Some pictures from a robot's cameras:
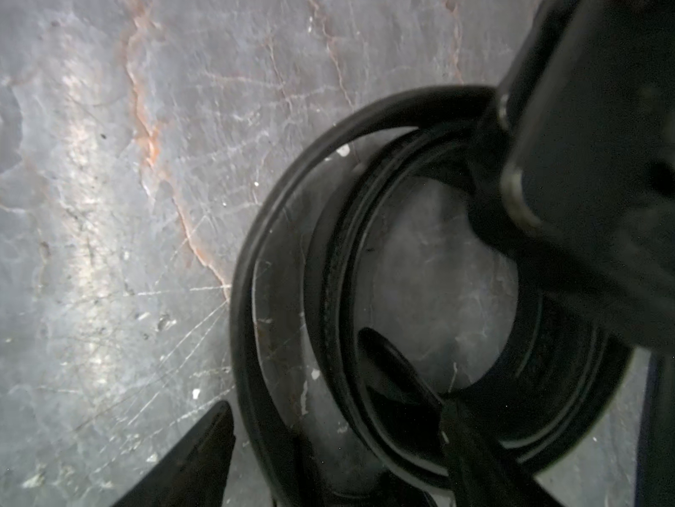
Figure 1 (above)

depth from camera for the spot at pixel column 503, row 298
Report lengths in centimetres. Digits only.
14.5
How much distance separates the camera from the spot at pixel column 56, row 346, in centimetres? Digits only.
10.6
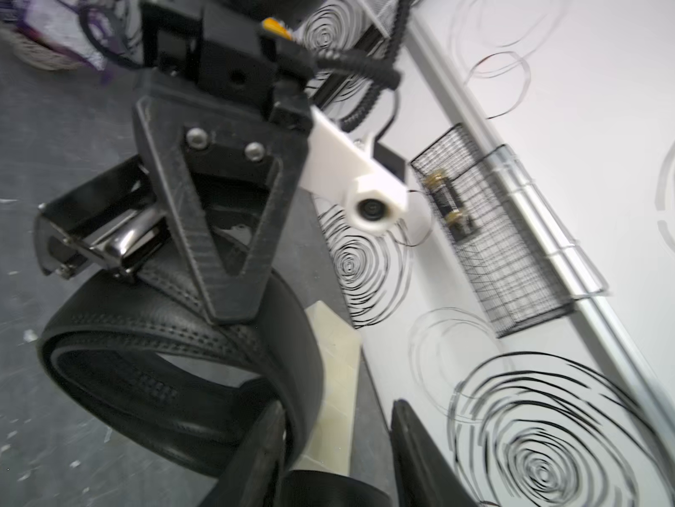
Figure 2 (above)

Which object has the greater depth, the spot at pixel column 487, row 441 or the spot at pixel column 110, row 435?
spot at pixel column 487, row 441
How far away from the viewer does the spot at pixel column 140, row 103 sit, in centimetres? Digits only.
10.0
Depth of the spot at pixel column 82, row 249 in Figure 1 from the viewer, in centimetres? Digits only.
10.8
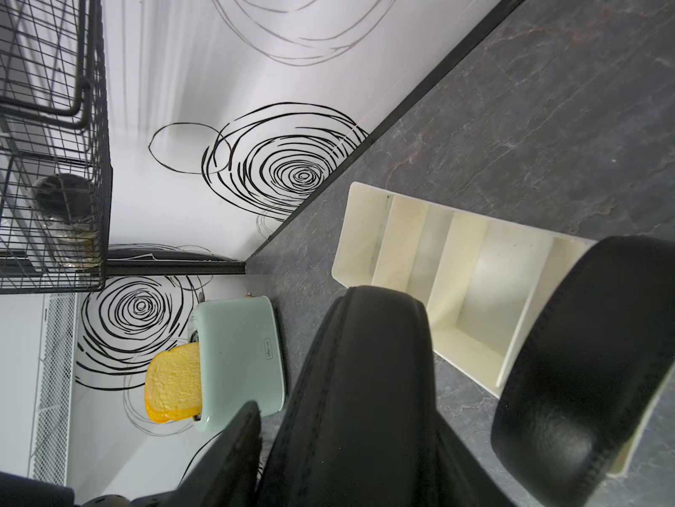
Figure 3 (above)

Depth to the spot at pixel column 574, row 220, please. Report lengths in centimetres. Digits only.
25.4
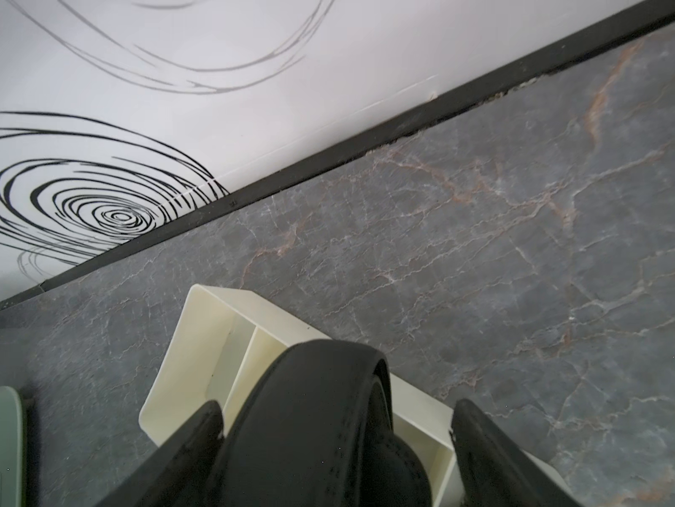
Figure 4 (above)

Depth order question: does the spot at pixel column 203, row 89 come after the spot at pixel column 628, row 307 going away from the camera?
Yes
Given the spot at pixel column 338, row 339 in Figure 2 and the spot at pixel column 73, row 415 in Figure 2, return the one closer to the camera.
spot at pixel column 73, row 415 in Figure 2
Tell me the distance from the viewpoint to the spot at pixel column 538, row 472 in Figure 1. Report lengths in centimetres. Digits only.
11.3
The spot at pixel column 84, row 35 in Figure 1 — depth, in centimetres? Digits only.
10.8
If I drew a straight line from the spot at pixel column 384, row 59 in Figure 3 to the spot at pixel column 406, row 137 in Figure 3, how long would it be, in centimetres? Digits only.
11.5
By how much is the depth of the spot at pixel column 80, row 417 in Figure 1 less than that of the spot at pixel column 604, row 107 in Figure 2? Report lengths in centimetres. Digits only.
34.2
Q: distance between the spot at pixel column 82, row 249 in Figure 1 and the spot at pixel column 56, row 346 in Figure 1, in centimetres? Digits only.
3.4
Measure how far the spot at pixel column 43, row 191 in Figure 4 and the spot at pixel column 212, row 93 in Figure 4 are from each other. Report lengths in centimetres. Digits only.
21.2
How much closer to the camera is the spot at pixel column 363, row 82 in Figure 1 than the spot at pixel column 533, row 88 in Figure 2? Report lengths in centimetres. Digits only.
38.4
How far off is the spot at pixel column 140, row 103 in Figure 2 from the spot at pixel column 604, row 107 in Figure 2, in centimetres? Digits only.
62.9
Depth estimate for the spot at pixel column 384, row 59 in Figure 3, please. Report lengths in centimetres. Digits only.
37.0
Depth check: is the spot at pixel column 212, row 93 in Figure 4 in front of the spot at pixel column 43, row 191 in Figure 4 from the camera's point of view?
Yes
